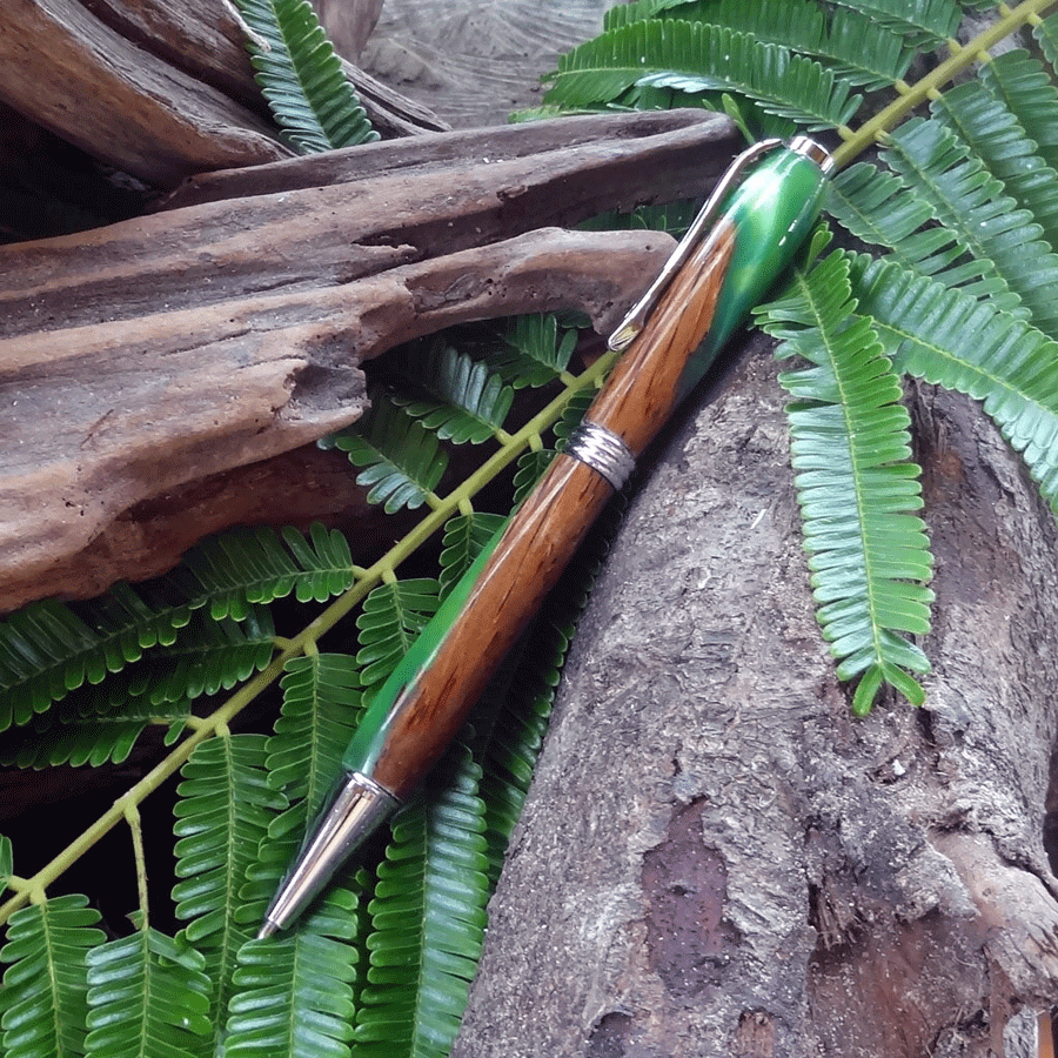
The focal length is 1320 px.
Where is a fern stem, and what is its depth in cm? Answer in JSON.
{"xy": [138, 856], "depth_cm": 17.6}
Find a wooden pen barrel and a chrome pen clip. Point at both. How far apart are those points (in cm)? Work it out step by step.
Wooden pen barrel: at (550, 523), depth ≈ 17.7 cm
Chrome pen clip: at (703, 230), depth ≈ 19.0 cm
Difference in the image plane ≈ 4.7 cm
Depth difference = 19.0 − 17.7 = 1.3 cm
Distance = √(difference in the image plane² + depth difference²) = √(4.7² + 1.3²) = 4.9 cm
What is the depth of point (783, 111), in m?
0.206
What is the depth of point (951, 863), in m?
0.148
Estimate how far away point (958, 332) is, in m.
0.179
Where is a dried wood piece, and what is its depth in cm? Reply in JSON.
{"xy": [555, 142], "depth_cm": 20.1}
